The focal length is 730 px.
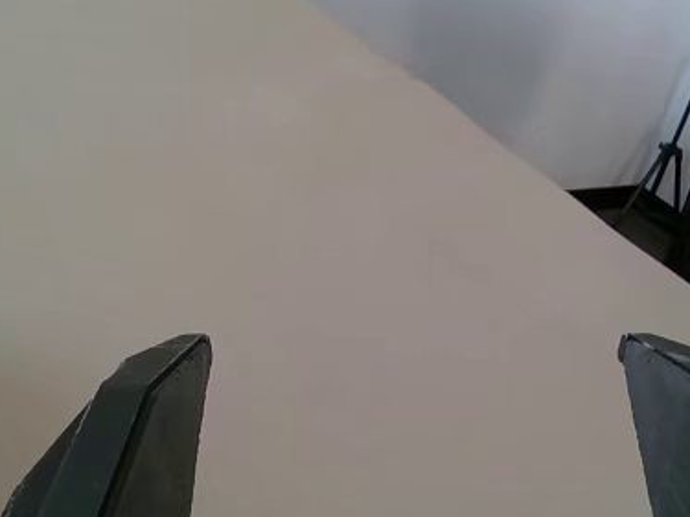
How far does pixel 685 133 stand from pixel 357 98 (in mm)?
2106

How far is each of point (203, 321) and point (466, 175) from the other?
0.646 feet

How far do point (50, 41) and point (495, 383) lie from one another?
39.9 cm

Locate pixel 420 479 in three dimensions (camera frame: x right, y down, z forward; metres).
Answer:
(0.023, 0.066, 0.213)

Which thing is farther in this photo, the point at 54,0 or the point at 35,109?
the point at 54,0

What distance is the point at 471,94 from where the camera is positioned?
191.1cm

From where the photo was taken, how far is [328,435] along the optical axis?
224 millimetres

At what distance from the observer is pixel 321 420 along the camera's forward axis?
230 mm

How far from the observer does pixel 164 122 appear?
0.413 m

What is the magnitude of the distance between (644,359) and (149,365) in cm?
7.7

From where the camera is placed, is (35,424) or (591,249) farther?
(591,249)

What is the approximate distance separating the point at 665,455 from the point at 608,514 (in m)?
0.121

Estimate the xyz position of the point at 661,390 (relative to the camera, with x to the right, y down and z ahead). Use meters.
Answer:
(0.048, 0.020, 0.108)

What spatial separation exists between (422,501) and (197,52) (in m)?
0.407

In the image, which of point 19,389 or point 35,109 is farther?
point 35,109

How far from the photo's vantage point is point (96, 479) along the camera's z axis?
3.28 inches

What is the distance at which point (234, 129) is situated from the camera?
16.47 inches

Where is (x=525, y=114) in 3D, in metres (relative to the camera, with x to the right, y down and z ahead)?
(0.499, -0.394, 2.034)

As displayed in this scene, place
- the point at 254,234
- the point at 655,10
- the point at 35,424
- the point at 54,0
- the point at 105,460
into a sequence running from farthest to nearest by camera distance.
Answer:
the point at 655,10
the point at 54,0
the point at 254,234
the point at 35,424
the point at 105,460

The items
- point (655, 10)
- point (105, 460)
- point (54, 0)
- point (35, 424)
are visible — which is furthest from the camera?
point (655, 10)

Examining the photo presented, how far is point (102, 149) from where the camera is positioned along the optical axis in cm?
37.3

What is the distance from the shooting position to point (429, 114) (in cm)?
48.0

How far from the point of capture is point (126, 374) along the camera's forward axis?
10.4 cm
